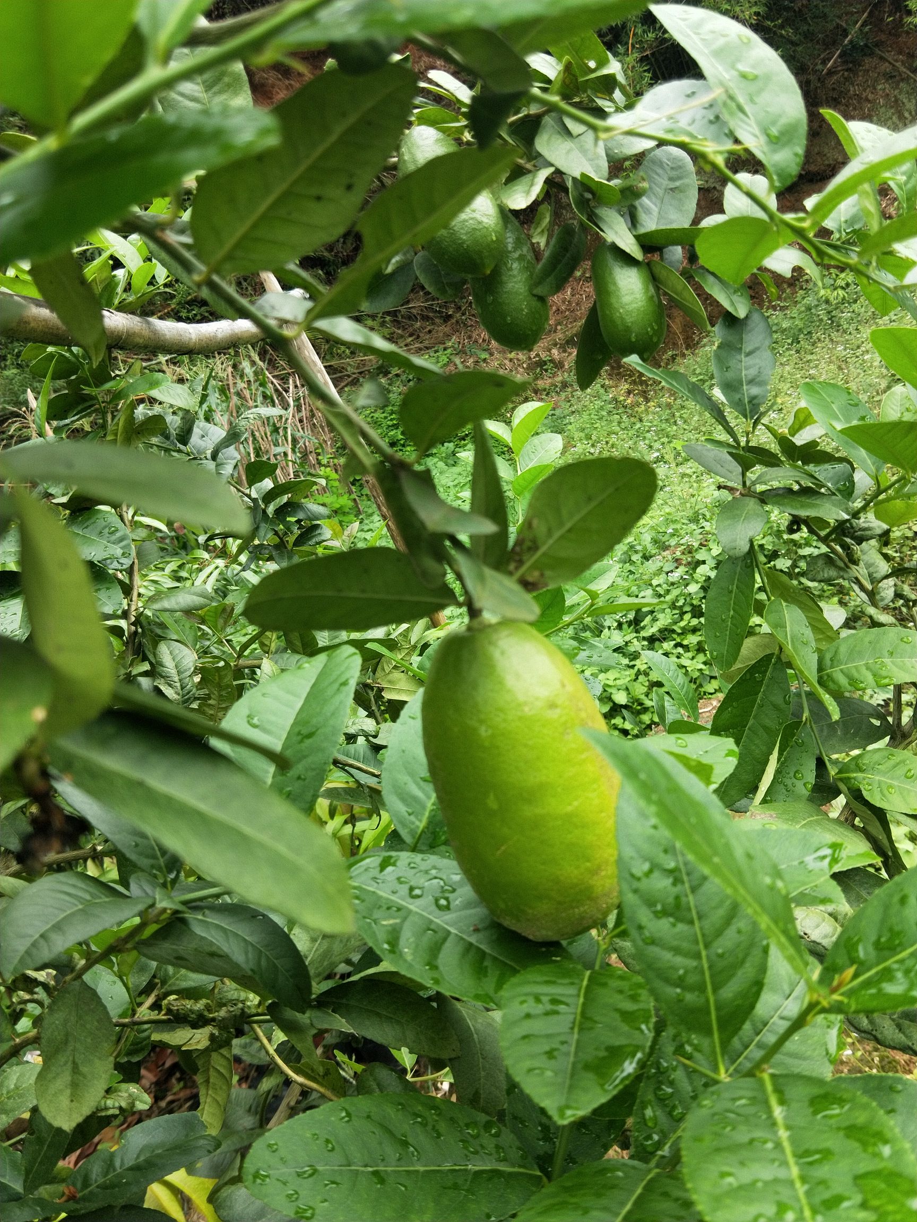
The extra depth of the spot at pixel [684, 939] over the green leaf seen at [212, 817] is 9.3 cm.
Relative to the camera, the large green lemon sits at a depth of 37.7 cm.
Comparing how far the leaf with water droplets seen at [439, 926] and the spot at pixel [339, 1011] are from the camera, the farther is the spot at pixel [339, 1011].
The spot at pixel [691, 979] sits 37.8 cm from the camera.
